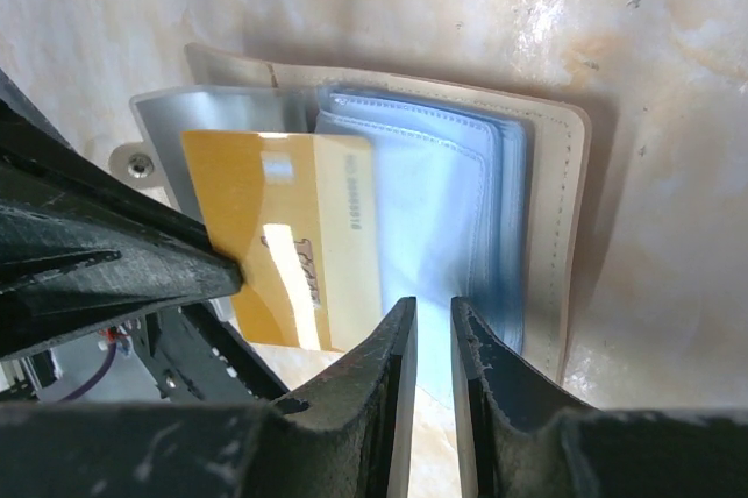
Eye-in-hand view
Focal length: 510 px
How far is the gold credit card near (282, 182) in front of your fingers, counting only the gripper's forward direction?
1.0 inches.
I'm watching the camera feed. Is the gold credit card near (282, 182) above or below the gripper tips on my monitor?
Above.
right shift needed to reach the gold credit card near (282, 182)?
Nope.
